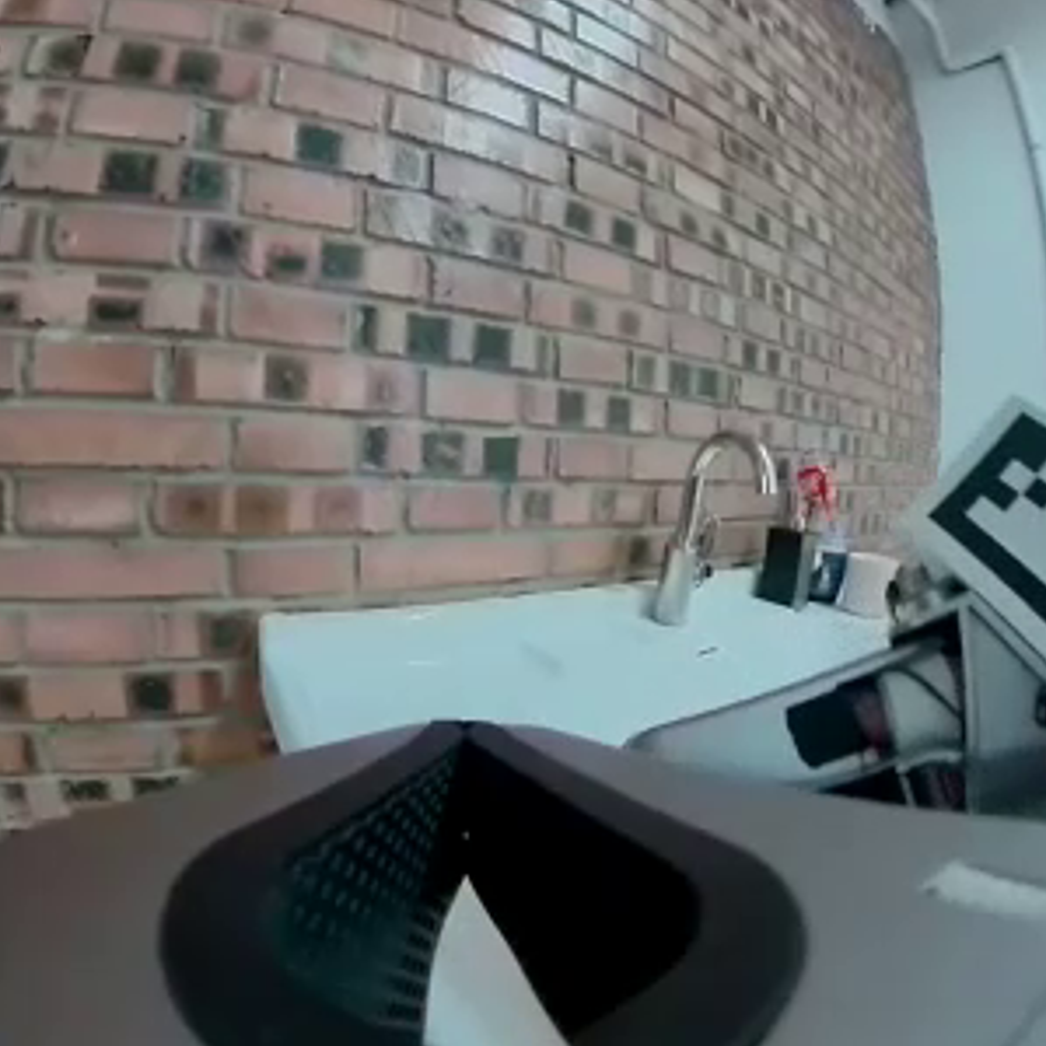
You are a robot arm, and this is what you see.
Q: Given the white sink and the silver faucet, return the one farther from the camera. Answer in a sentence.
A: That would be the silver faucet.
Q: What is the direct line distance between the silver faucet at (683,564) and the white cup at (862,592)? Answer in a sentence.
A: My estimate is 385 millimetres.
